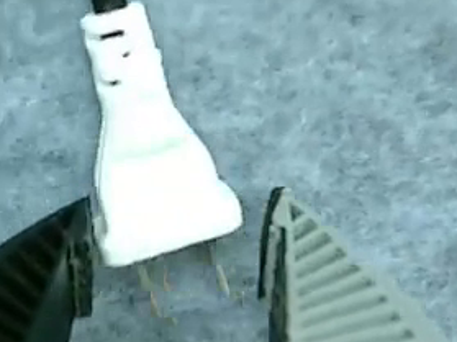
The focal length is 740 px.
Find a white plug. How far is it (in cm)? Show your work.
Pixel: (164, 202)
Edges: (104, 13), (176, 250)
Span in pixels = √((176 − 104)² + (250 − 13)²) = 248 px
True span ≈ 3.9 cm
Distance from the camera = focal length × true span / span in pixels = 740 × 3.9 / 248 = 11.6 cm
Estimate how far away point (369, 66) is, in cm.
11.9
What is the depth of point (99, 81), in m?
0.117
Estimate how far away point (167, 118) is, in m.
0.119
